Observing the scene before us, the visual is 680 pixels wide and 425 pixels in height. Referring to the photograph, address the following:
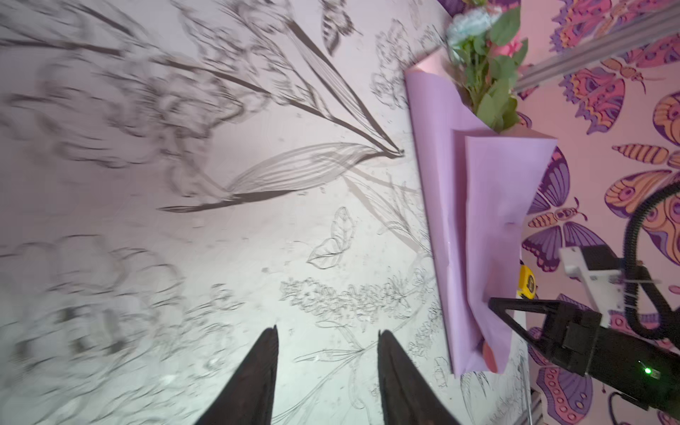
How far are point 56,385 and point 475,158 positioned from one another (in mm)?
418

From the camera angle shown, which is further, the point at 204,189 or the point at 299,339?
the point at 299,339

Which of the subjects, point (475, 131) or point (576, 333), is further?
point (475, 131)

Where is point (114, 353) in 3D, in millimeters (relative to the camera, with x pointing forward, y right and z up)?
(135, -120, -78)

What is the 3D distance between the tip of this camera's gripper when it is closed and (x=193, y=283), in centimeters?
11.1

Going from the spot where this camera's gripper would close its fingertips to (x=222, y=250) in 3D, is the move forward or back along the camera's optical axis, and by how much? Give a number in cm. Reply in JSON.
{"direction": "forward", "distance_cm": 7.9}

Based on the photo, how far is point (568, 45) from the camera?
543mm

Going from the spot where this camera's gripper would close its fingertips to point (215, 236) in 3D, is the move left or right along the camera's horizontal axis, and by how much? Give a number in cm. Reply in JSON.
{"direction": "left", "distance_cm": 7.9}

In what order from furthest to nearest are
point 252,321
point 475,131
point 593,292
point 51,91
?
point 475,131, point 593,292, point 252,321, point 51,91

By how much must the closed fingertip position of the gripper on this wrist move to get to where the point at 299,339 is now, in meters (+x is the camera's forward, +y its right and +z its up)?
(0.110, -0.022, -0.054)

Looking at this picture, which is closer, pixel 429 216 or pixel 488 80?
pixel 429 216

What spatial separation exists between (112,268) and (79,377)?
0.053 metres

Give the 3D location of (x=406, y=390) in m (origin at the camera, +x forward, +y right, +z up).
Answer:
(0.063, 0.021, -0.045)

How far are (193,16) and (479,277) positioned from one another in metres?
0.432

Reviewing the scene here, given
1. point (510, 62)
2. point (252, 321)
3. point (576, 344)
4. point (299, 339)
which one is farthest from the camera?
point (510, 62)

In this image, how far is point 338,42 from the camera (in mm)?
260

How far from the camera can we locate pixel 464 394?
0.358 meters

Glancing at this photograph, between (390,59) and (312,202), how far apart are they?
22.3cm

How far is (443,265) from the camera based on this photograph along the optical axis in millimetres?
327

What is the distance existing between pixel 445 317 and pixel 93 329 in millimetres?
375

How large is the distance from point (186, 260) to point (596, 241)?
764 mm

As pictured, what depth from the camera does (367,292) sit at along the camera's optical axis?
0.254 meters

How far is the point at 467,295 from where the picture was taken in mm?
347

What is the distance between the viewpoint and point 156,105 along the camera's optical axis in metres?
0.156

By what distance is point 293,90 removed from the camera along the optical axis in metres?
0.220

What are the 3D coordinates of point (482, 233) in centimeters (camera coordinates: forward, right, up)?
(35.2, 23.1, -3.7)

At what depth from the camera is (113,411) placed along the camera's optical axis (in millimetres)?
133
